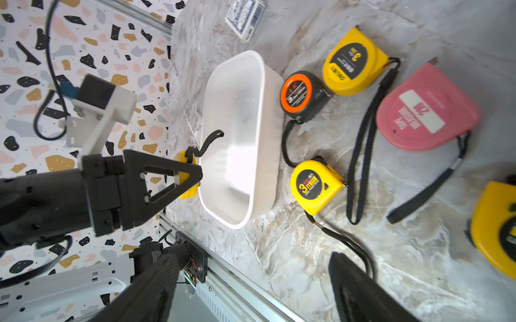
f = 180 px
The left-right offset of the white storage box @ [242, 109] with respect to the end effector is 0.026 meters left.
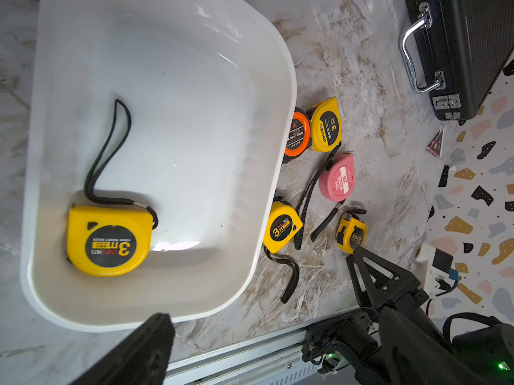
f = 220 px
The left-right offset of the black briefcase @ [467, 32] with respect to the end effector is 0.271 meters right.
